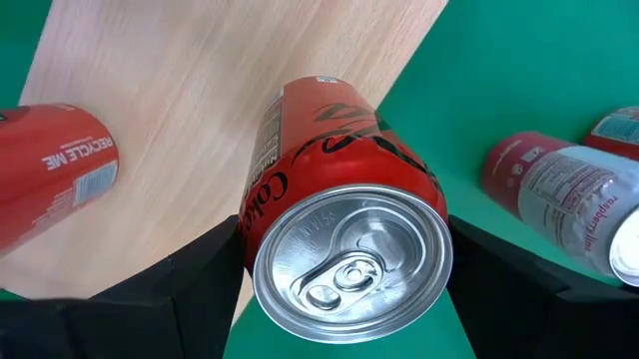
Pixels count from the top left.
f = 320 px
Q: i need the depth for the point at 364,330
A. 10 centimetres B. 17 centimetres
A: A
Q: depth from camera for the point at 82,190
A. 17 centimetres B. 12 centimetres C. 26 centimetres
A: A
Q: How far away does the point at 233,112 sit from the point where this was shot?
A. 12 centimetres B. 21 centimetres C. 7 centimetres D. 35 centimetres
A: B
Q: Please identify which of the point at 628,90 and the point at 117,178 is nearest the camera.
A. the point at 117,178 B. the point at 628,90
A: A
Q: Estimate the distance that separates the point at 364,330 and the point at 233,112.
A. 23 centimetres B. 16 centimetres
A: B
